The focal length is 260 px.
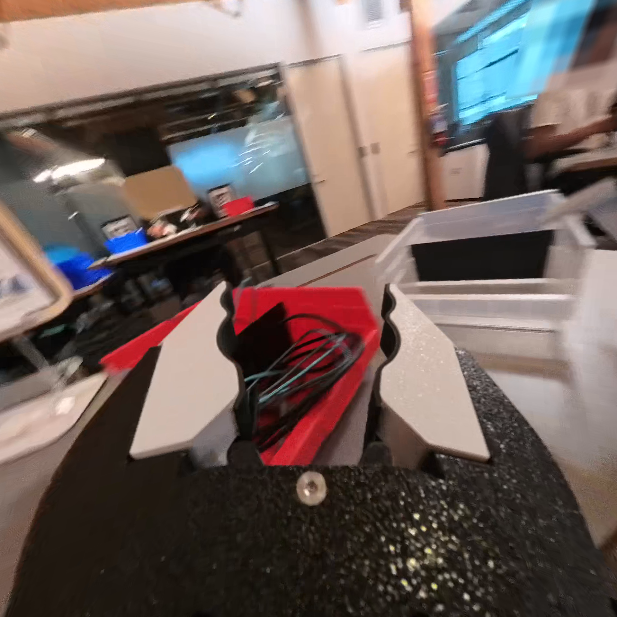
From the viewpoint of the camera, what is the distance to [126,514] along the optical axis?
4.9 centimetres

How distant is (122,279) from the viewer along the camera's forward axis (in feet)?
5.291

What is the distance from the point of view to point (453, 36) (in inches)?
153.49

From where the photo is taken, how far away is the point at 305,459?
20.7cm

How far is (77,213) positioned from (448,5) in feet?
17.350

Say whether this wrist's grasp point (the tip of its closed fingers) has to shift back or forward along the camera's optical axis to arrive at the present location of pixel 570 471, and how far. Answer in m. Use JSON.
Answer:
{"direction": "forward", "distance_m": 0.030}

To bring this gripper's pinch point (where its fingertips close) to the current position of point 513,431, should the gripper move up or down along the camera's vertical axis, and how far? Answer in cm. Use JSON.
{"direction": "down", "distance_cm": 4.5}

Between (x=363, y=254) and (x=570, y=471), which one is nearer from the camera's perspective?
(x=570, y=471)

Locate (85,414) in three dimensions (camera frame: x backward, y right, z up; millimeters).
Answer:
(-425, -366, -173)

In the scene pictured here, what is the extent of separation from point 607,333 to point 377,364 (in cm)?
24.2

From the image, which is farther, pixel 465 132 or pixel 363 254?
pixel 465 132

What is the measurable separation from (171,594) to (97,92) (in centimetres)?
435.1

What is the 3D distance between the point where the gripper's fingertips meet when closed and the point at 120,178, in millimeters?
1902

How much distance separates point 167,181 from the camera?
1.515 meters

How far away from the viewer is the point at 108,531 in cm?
4.7

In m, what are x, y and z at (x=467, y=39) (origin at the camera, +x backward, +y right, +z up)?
(-3.878, 2.376, 4.032)

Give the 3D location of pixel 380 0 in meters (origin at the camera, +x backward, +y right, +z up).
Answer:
(-3.658, 1.015, 4.357)

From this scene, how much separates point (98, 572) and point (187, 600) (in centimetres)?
1.5

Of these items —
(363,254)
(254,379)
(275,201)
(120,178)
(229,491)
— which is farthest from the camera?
(275,201)

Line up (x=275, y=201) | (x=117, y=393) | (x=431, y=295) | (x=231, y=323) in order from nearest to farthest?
1. (x=117, y=393)
2. (x=231, y=323)
3. (x=431, y=295)
4. (x=275, y=201)

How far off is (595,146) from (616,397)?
192.0 centimetres

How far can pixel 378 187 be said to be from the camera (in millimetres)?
4529

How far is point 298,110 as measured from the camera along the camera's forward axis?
3.712 m

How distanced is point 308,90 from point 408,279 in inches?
174.94

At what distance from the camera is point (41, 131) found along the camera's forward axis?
2865 mm

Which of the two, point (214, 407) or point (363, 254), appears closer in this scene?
point (214, 407)

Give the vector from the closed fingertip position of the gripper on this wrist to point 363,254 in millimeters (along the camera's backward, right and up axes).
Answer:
(-605, 161, 142)
